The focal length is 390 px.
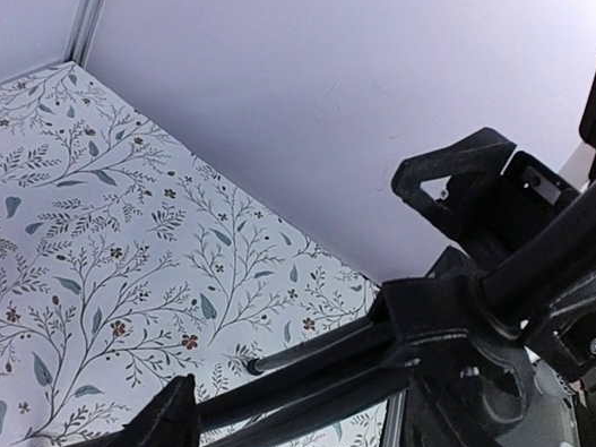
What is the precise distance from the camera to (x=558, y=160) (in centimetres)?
46.0

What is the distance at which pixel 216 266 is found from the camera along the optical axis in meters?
0.464

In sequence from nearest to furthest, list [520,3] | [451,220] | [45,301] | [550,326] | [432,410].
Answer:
[432,410], [550,326], [451,220], [45,301], [520,3]

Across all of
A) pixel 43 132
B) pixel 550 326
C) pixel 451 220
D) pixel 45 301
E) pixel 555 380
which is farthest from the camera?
pixel 555 380

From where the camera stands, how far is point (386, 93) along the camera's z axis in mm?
490

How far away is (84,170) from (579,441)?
109.1cm

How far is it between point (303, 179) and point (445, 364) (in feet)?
1.666

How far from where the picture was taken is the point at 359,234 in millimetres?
623

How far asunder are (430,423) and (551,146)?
51.9cm

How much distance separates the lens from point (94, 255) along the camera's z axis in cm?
37.7

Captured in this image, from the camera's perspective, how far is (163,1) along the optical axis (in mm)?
499

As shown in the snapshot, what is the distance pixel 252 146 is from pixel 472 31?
0.363m

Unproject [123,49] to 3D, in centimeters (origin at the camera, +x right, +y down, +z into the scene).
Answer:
(-29.6, -29.0, 55.9)

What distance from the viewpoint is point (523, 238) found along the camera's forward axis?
0.612ft

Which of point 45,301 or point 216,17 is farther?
point 216,17

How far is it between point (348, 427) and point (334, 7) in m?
0.521

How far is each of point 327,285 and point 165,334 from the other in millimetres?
252

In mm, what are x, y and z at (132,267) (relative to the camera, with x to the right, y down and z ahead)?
(-181, 50, 397)

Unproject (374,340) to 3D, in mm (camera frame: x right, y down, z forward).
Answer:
(23, 35, 110)

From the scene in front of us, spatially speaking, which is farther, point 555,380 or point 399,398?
point 555,380

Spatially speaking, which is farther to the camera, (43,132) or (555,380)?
(555,380)

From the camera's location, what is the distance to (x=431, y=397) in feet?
0.268

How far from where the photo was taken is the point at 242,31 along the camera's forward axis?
495mm
